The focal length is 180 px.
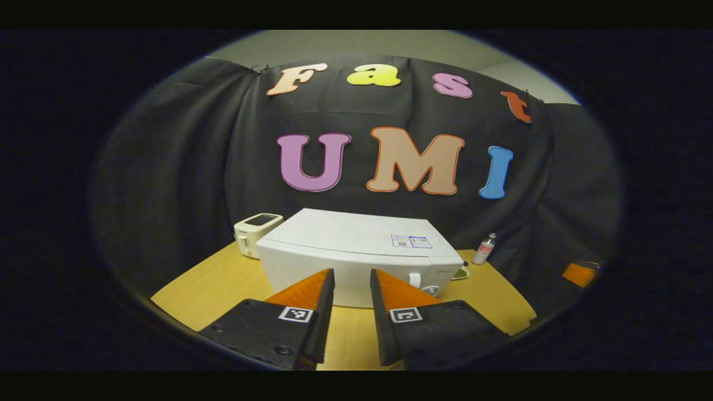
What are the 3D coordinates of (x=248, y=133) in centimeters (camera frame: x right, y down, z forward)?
(-50.9, -37.0, 65.8)

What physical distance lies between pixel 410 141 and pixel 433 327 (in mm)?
627

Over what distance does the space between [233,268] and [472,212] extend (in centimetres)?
95.5

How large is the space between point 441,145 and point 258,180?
772mm

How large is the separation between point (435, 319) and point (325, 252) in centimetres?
24.9

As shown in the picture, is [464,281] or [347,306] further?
[464,281]

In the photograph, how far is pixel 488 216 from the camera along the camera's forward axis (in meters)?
0.627

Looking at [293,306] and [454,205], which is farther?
[454,205]

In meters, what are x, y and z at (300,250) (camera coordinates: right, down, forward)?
(-0.099, 0.095, 0.290)

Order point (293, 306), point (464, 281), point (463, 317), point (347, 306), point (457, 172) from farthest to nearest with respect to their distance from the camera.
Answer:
point (457, 172), point (464, 281), point (347, 306), point (293, 306), point (463, 317)

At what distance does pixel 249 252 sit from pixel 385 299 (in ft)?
1.949

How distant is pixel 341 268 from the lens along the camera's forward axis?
291 mm

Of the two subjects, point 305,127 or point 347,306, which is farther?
point 305,127

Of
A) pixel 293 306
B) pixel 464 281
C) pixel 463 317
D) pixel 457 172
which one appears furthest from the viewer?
pixel 457 172

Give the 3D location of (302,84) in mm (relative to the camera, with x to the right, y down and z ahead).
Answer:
(-243, -594, 594)

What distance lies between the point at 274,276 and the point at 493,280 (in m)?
0.711

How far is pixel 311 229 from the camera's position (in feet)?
1.272

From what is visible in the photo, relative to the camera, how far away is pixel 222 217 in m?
0.699

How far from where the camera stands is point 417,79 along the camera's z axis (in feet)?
1.783

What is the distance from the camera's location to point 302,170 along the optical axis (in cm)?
67.3

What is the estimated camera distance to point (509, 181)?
550mm

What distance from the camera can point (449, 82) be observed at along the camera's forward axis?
19.67 inches

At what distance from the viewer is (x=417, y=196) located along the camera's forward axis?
62.7 cm
